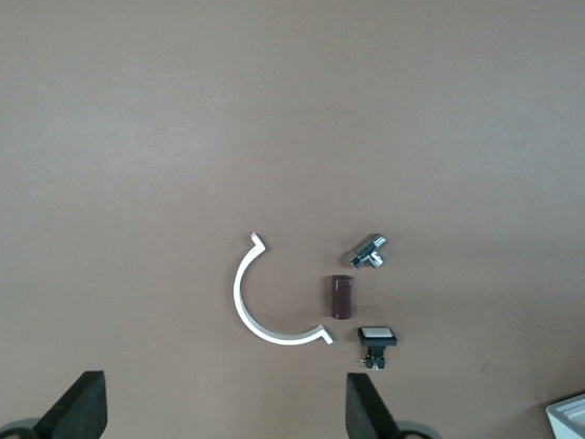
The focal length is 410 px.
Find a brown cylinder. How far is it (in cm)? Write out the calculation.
Position in the image: (340, 305)
Endpoints: (341, 318), (342, 275)
Size in the image = √((342 − 341)² + (318 − 275)²) = 43 px
Actual size ≈ 6.4 cm
Depth = focal length × actual size / size in the image = 410 × 6.4 / 43 = 61.0 cm
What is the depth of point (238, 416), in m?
0.66
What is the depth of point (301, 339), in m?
0.61
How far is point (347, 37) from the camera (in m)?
0.57
